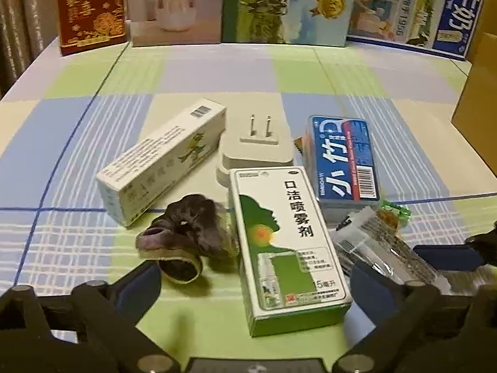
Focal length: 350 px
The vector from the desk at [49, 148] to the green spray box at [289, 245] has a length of 24.5 cm.
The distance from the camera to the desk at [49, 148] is 28.7 cm.
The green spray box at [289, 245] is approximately 5.5 cm in width.
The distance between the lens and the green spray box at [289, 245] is 20.0 cm.
